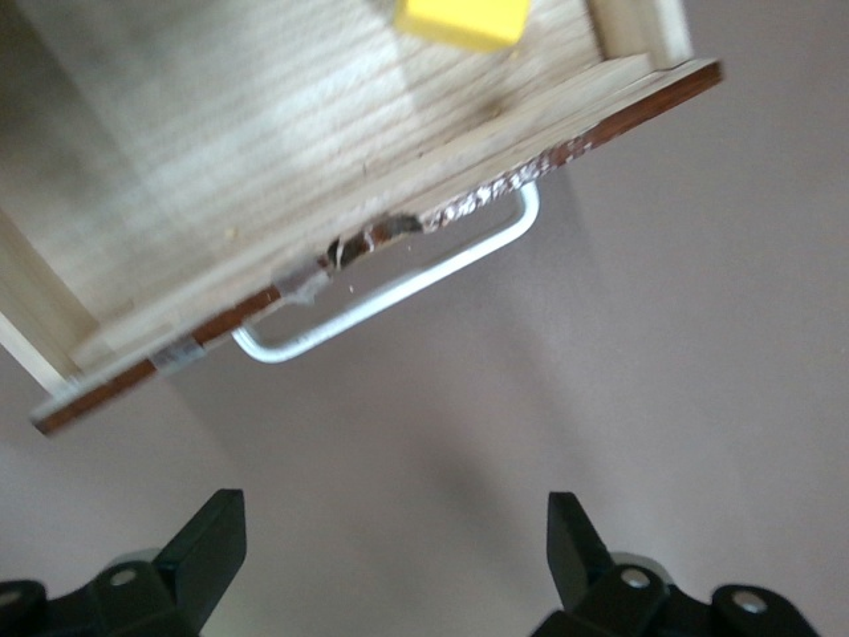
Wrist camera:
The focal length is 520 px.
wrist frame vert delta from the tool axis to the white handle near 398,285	7 cm up
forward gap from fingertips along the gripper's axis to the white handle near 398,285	10 cm
